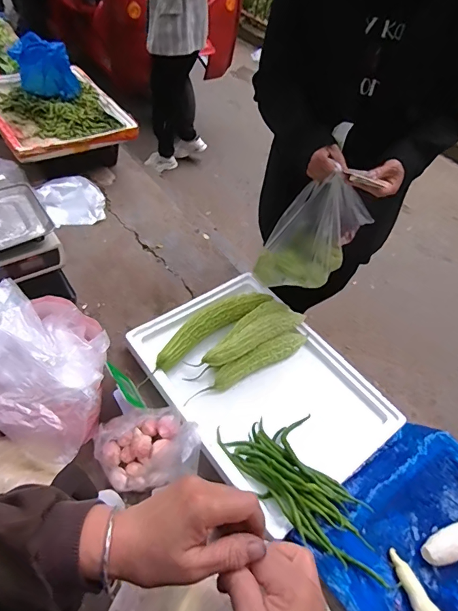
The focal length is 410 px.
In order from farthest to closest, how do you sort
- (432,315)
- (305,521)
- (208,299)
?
(432,315) > (208,299) > (305,521)

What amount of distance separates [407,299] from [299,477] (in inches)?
69.04

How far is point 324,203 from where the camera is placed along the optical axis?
88.3 centimetres

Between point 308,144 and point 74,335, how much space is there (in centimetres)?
67.1

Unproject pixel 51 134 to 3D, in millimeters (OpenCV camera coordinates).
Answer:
(-629, -605, 1402)

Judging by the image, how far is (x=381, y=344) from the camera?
203.9 centimetres

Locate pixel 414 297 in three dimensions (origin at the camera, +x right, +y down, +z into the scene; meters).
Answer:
(1.050, -0.048, 2.369)

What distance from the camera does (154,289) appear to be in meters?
1.227

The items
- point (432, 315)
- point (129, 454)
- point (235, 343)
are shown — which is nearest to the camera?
point (129, 454)

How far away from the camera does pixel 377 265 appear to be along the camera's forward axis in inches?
94.44

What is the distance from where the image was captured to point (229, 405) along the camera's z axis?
3.268 ft

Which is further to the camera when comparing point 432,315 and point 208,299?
point 432,315

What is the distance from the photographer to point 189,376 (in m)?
1.028

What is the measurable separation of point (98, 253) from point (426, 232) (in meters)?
2.172

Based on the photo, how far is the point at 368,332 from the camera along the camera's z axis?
205.8 cm

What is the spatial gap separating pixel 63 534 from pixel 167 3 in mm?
2224

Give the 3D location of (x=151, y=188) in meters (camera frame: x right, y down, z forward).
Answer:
(-0.293, -0.442, 1.521)

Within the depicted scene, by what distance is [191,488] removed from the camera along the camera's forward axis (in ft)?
1.012

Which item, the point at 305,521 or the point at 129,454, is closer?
the point at 305,521

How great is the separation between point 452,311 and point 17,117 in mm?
2337

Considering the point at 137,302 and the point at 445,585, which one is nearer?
the point at 445,585

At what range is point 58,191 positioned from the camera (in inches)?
54.37

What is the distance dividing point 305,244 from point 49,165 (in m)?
1.067
